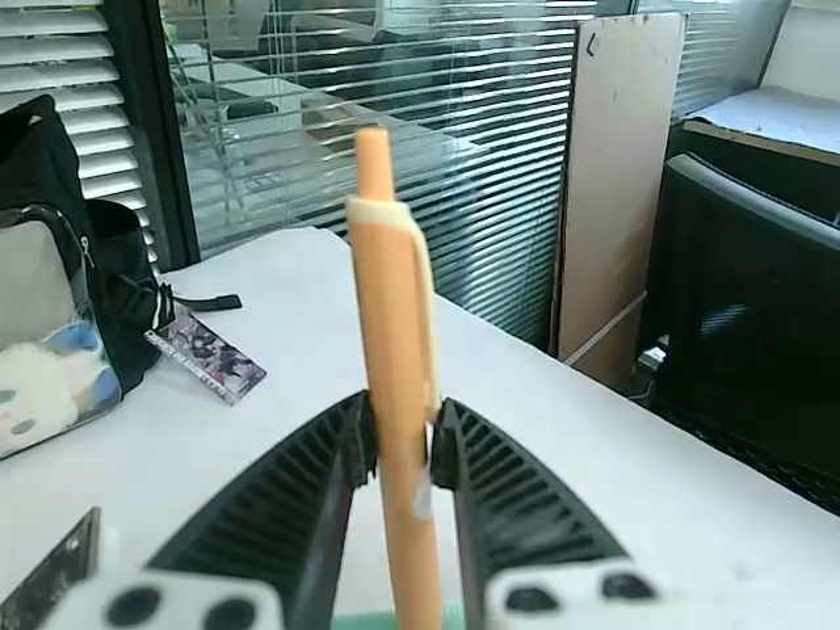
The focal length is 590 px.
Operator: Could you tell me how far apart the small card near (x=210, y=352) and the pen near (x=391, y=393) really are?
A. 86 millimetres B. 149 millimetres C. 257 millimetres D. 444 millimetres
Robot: D. 444 millimetres
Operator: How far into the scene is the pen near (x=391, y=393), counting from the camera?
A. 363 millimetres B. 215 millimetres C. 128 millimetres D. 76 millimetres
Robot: C. 128 millimetres
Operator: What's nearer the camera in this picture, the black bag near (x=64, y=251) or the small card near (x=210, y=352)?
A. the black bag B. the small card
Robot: A. the black bag
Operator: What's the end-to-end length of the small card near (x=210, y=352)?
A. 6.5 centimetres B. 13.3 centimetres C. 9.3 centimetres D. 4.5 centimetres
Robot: C. 9.3 centimetres
